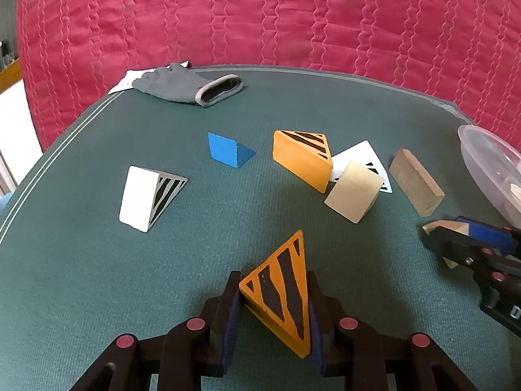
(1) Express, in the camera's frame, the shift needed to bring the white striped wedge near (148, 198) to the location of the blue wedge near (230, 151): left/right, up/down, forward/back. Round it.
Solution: right: 5 cm, up: 4 cm and forward: 4 cm
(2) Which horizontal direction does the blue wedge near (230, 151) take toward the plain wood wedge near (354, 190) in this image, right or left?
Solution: right
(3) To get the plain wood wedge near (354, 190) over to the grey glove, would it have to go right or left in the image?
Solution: left
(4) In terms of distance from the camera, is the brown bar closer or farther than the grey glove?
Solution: closer
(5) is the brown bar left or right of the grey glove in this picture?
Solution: right
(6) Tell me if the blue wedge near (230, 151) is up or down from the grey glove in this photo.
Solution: down
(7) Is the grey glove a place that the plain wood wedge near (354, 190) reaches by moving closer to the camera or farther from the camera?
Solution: farther
